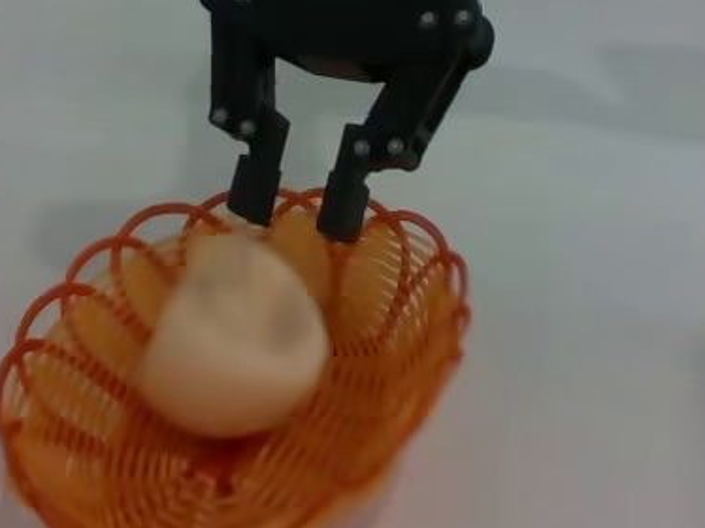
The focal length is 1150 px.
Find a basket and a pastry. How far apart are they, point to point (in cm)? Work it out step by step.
Basket: at (430, 325), depth ≈ 38.7 cm
Pastry: at (234, 336), depth ≈ 35.2 cm
Offset in the image plane ≈ 6.4 cm
Depth offset = 38.7 - 35.2 = 3.5 cm
Total distance = sqrt(offset in the image plane^2 + depth offset^2) = sqrt(6.4^2 + 3.5^2) = 7.3 cm
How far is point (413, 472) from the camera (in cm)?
37.1
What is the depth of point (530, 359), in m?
0.423
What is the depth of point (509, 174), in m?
0.541
